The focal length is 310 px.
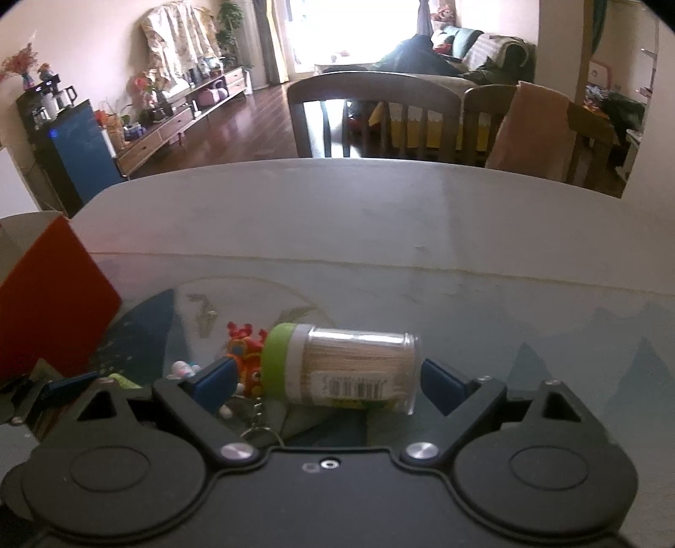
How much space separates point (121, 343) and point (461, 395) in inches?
10.19

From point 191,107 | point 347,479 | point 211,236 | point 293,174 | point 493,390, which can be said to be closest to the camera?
point 347,479

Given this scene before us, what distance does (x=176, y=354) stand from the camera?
21.2 cm

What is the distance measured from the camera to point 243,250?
0.281 m

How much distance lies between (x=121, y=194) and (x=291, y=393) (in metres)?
0.477

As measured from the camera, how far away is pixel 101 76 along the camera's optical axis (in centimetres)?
167.6

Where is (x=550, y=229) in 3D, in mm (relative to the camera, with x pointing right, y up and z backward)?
(220, 59, -256)

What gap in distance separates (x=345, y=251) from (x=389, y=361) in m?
0.134

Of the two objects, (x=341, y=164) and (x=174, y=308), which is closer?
(x=174, y=308)

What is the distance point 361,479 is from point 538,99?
87.0 cm

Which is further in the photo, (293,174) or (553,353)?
(293,174)

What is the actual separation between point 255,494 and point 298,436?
0.130m

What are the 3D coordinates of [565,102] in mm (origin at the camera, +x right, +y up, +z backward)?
(591, 469, -517)

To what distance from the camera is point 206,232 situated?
0.308 metres

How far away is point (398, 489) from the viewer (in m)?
0.048

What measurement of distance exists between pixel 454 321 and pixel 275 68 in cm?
481.1

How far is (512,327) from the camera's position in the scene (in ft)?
0.642

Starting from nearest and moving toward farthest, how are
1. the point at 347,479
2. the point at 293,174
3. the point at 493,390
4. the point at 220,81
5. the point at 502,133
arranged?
the point at 347,479, the point at 493,390, the point at 293,174, the point at 502,133, the point at 220,81

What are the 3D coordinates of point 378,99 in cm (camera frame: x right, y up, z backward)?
(11.8, 47.2, -68.0)

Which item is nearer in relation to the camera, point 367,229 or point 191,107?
point 367,229

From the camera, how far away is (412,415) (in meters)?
0.168

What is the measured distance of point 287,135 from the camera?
2.382 m

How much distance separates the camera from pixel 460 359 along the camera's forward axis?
0.187m
